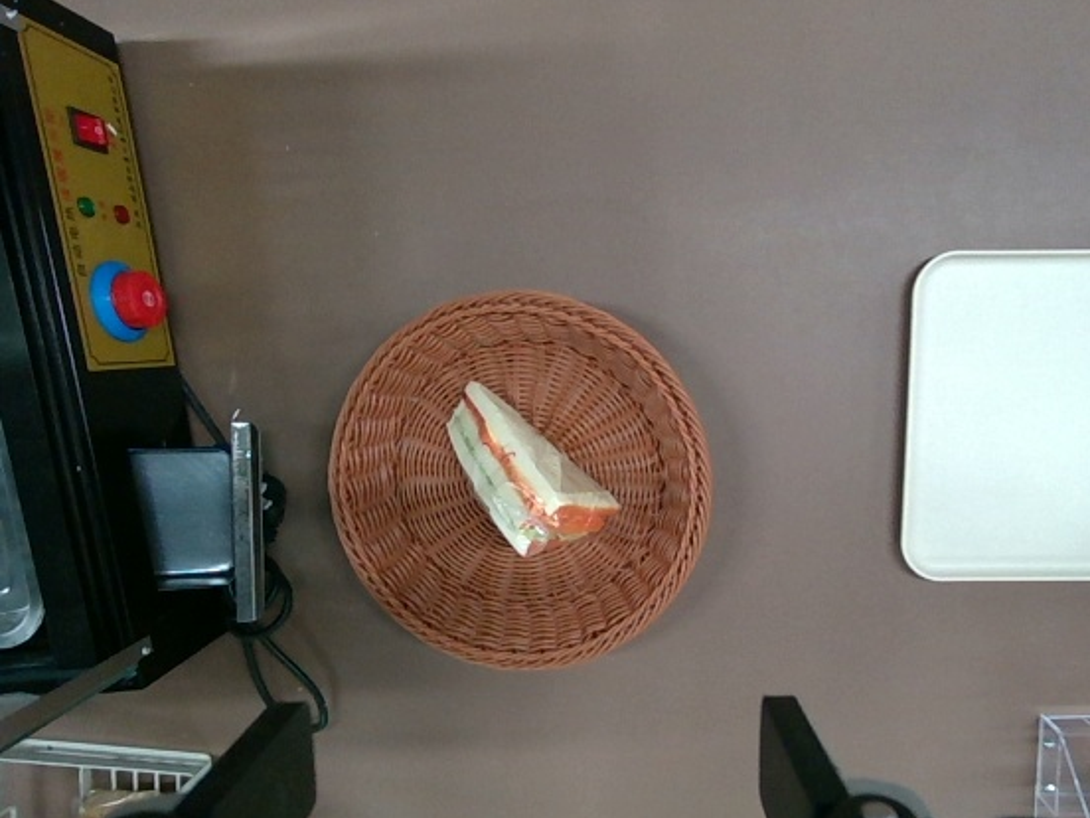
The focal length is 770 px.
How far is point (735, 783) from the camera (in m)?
0.676
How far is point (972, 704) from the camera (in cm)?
65.6
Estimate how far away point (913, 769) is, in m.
0.667
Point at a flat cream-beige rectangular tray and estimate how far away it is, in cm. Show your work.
Pixel: (1087, 411)
Edge pixels: (1081, 251), (1081, 579)
Size in pixels = 579 − 251 = 328 px
Actual size ≈ 26.6 cm
Depth = focal length × actual size ÷ size in pixels = 770 × 26.6 ÷ 328 = 62.4 cm
